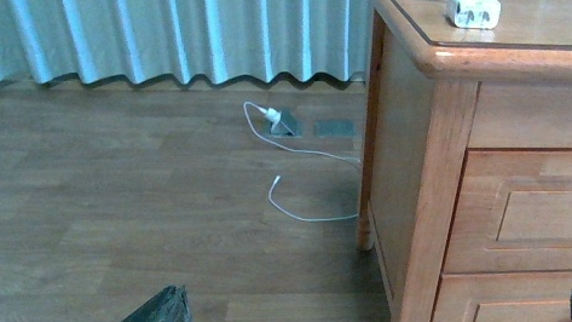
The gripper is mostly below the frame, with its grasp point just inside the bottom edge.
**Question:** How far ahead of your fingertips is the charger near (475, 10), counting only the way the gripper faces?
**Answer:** 35.8 cm

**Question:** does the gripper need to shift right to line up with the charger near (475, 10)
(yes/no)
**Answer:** yes

